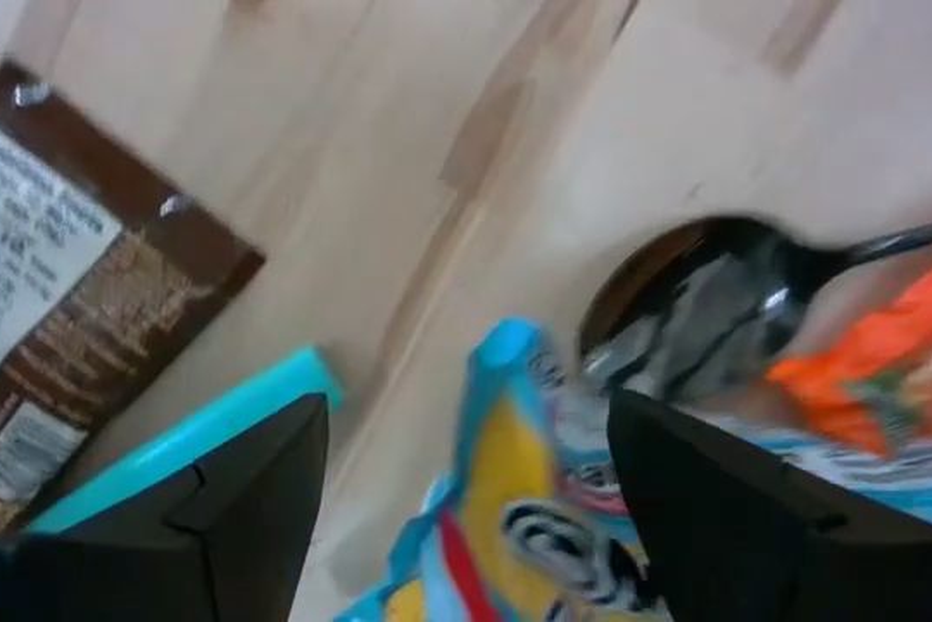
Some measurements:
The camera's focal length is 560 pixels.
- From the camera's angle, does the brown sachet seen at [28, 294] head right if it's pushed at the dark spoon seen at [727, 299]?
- yes
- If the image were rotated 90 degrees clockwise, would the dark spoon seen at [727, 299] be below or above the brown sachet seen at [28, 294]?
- below
